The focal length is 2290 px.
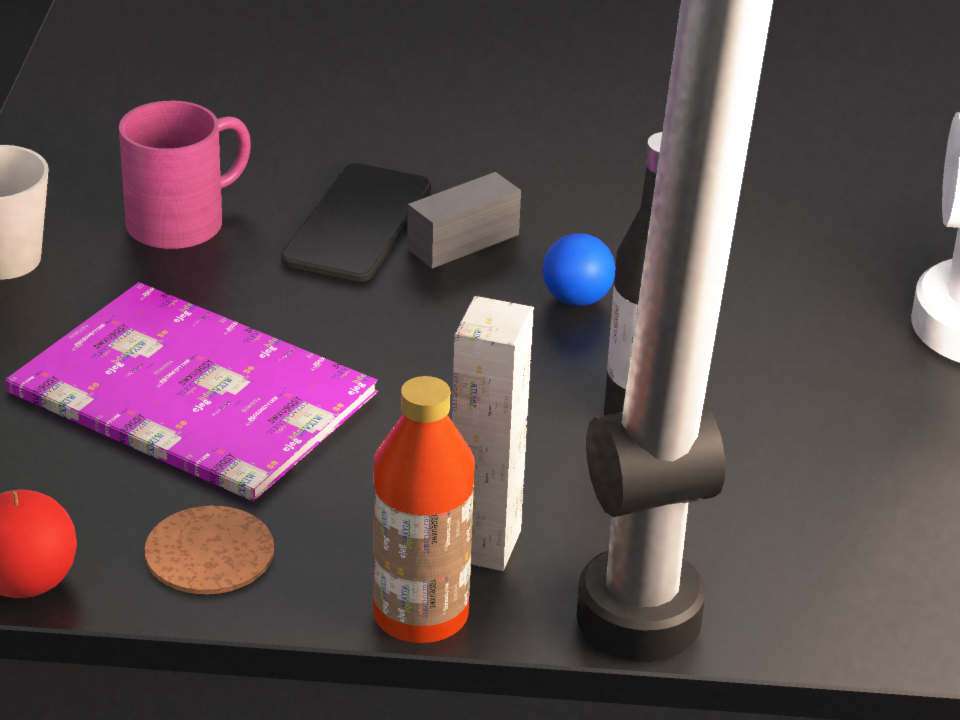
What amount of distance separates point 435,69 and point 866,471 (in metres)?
0.66

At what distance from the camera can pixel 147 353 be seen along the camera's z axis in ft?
5.62

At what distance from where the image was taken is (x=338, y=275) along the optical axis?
1.82m

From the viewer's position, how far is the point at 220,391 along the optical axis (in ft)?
5.50

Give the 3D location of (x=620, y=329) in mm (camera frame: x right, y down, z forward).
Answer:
(99, -22, 1625)

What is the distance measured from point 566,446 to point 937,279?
344 mm

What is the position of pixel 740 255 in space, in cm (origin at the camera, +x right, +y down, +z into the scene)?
(21.2, -8.5, 186.6)

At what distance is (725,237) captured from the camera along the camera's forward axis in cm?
129.1

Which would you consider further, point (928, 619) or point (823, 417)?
point (823, 417)

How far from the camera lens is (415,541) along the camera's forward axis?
4.706 feet

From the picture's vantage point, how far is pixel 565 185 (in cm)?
194.5

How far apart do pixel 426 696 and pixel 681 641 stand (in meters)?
1.33

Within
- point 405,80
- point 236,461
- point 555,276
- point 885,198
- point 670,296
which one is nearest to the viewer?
point 670,296

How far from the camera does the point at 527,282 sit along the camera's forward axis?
182.5 centimetres

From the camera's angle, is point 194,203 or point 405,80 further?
point 405,80

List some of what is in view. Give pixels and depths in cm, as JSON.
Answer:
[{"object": "bottle", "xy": [422, 519], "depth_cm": 142.3}, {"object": "block", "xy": [463, 219], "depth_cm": 183.0}]

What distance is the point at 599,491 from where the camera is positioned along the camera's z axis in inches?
56.41

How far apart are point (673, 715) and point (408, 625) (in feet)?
4.38
